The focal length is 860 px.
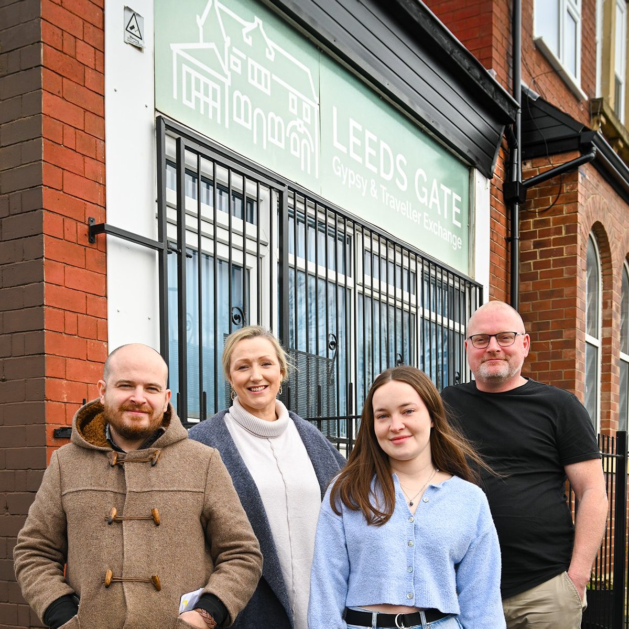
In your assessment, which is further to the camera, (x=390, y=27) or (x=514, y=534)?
(x=390, y=27)

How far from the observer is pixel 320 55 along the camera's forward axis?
6117 mm

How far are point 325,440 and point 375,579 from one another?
0.88 m

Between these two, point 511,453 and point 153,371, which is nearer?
point 153,371

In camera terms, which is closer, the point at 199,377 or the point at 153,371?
the point at 153,371

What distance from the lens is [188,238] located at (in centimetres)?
491

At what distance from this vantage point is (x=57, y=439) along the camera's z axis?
3.54 m

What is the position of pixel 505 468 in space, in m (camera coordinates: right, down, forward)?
(0.74, 0.60, 3.35)

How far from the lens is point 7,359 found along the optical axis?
3646 mm

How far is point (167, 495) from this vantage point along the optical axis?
257 cm

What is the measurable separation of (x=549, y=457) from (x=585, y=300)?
6327mm

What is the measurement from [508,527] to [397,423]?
0.92 meters

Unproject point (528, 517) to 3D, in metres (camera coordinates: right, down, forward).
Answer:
(0.82, 0.78, 3.29)

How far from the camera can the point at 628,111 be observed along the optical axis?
13.4 m

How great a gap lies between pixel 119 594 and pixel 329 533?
0.64 meters

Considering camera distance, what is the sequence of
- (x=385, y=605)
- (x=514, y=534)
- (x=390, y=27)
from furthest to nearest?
(x=390, y=27)
(x=514, y=534)
(x=385, y=605)

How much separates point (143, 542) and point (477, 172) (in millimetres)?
6643

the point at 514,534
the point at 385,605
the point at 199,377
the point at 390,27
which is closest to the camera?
the point at 385,605

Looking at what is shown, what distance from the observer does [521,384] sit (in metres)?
3.51

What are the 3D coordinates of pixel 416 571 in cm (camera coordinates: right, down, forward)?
(30, 76, 253)

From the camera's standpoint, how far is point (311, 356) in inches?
213

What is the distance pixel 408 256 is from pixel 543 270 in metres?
2.69

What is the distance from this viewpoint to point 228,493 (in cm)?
269
